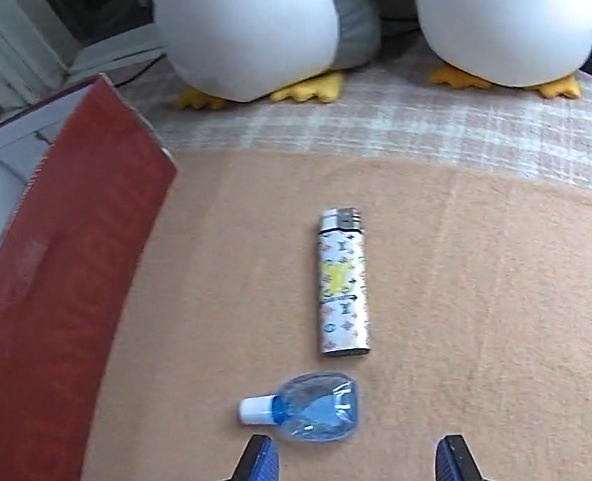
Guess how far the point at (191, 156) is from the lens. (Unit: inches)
About 12.8 inches.
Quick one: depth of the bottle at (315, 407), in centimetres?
Estimated at 18.3 centimetres.
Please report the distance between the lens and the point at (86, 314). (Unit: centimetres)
Approximately 23.7 centimetres.
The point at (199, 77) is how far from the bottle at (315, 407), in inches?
Looks like 10.3 inches.
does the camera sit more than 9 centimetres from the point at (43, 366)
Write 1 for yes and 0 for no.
1
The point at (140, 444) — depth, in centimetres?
The depth is 21.2 centimetres.
